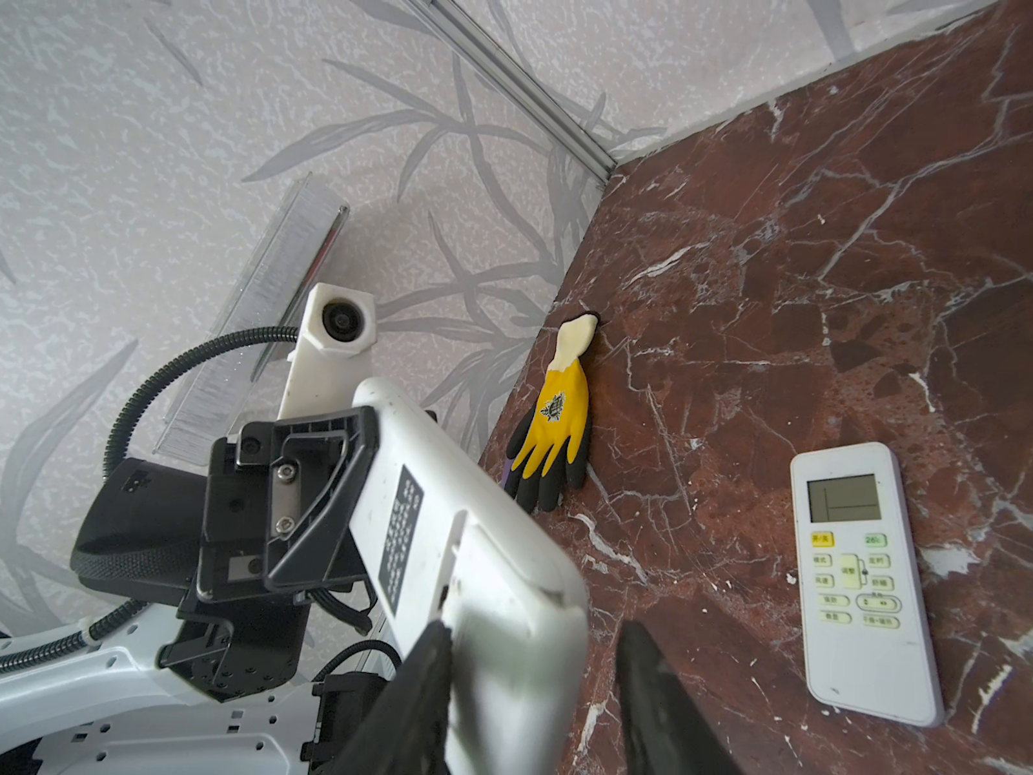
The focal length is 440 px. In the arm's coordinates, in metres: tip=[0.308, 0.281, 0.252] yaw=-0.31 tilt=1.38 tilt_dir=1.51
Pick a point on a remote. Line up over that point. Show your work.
Remote: pixel (460, 537)
Going straight down, the gripper lands at: (522, 640)
Offset right in the picture ≈ -0.003 m
Offset up in the picture ≈ 0.018 m
Picture right, in the arm's axes = (cos(yaw), sin(yaw)) = (cos(-0.31), sin(-0.31)) = (0.952, -0.305)
Picture up, in the arm's axes = (-sin(yaw), cos(yaw)) = (0.305, 0.952)
Move = offset right × picture right + offset up × picture up = -0.003 × (0.952, -0.305) + 0.018 × (0.305, 0.952) = (0.003, 0.018) m
Target = tip + move = (0.308, 0.281) + (0.003, 0.018) = (0.311, 0.299) m
Distance to move = √(0.003² + 0.018²) = 0.018 m
Lined up before moving (within 0.02 m)? 0.018 < 0.02, so yes
